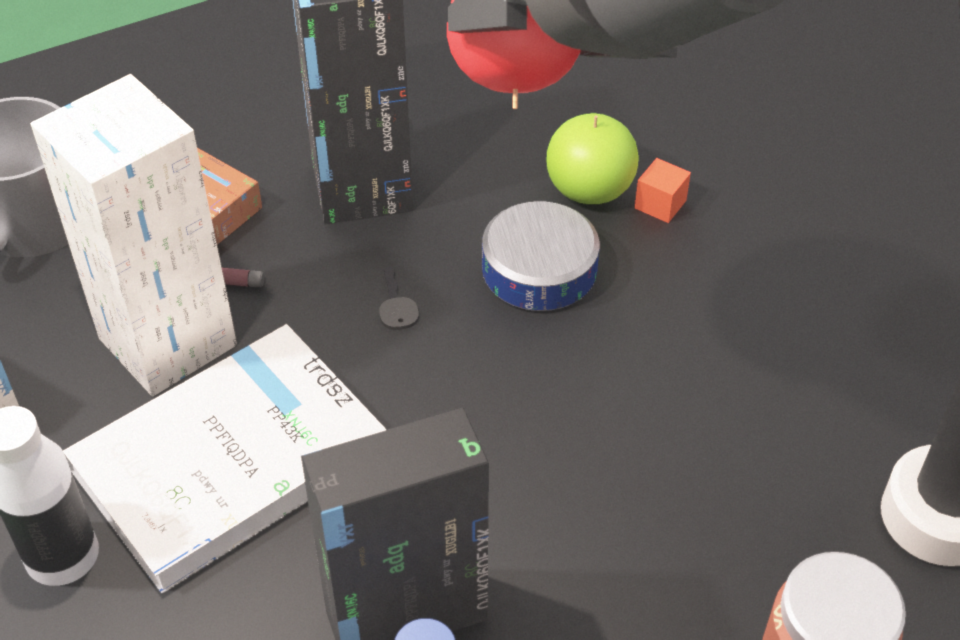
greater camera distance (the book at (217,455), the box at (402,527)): The book.
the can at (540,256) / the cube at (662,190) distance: 4.7 in.
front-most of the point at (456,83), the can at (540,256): The can at (540,256).
